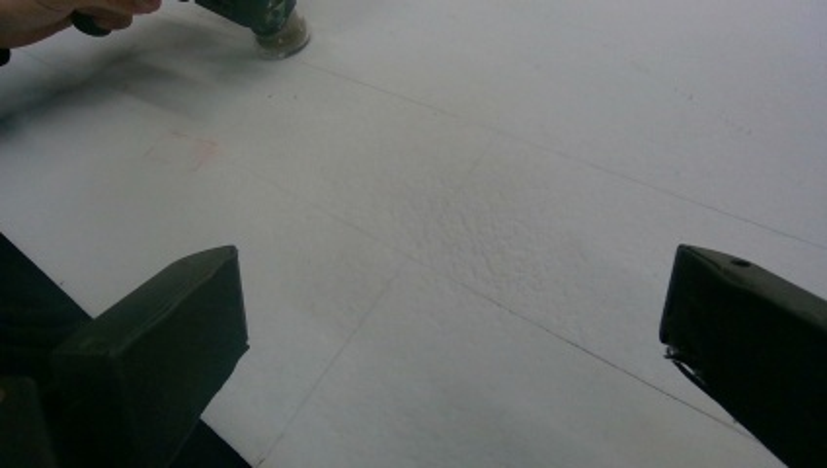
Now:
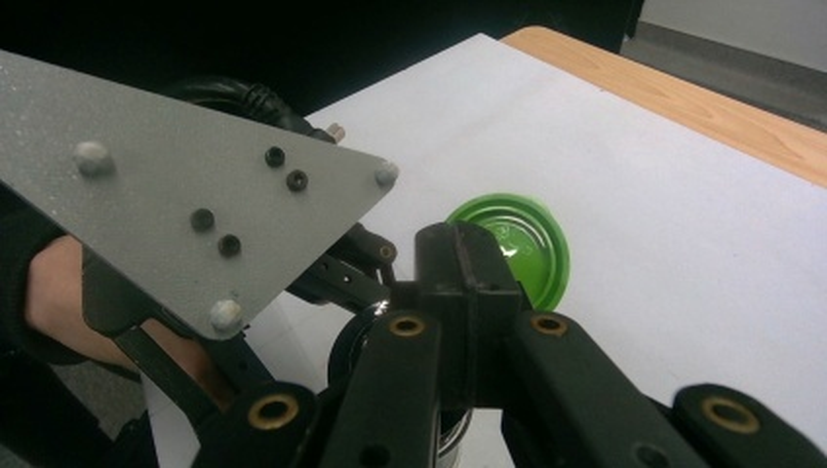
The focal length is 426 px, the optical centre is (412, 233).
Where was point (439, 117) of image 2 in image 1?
out of view
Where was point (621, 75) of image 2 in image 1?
out of view
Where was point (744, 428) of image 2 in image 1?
on the gripper
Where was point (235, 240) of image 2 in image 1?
moved
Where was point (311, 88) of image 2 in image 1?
out of view
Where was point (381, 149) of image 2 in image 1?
out of view
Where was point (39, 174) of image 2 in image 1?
out of view
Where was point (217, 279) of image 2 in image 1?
out of view
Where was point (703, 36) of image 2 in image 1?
out of view
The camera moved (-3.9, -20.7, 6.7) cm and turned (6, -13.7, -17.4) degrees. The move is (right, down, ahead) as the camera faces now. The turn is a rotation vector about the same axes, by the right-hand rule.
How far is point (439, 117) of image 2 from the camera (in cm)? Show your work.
Match in image 1: out of view, so can't triangulate
Estimated depth ≈ 45.2 cm
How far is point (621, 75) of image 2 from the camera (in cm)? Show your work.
Match in image 1: out of view, so can't triangulate
Estimated depth ≈ 48.6 cm
